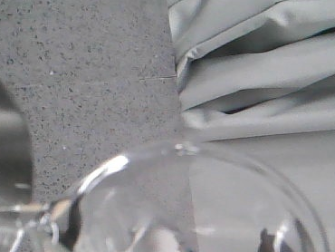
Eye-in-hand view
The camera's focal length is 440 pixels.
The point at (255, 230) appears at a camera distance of 111 mm.
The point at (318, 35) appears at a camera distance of 480 mm.
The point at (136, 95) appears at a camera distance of 464 mm.
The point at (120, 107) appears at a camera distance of 434 mm.
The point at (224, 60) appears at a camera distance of 533 mm.
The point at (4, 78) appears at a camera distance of 309 mm.
